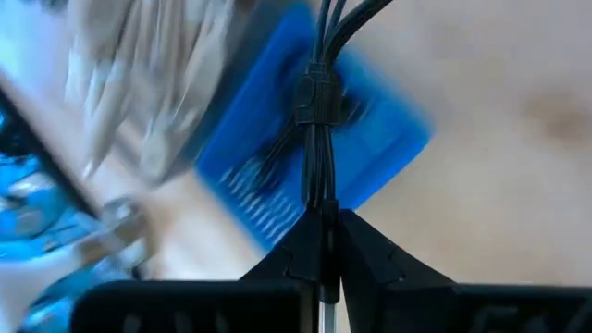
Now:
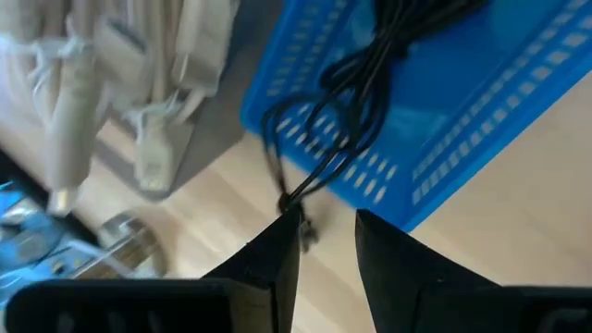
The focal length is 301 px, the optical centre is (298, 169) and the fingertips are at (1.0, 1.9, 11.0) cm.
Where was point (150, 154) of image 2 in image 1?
[153, 147]
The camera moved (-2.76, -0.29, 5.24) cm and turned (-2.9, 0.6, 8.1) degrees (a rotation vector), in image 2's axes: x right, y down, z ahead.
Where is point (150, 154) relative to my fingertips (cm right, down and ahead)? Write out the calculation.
Same point in image 1: (153, 147)
Lens distortion: small
With the camera's turn undone = (153, 147) rotated by (2.9, -0.6, -8.1) degrees = (146, 153)
Disparity in x = 146 − 150 = -4 px, too small to triangulate
Depth by eye ≈ 15.8 cm
Right of the camera = (x − centre x) × depth ÷ focal length = (150 − 298) × 15.8 ÷ 301 = -7.8 cm
Down from the camera = (y − centre y) × depth ÷ focal length = (154 − 169) × 15.8 ÷ 301 = -0.8 cm
From the fingertips = (right, down, depth) − fingertips = (-7.8, -0.8, 15.8) − (1.0, 1.9, 11.0) = (-8.8, -2.7, 4.8) cm
Between the fingers? no
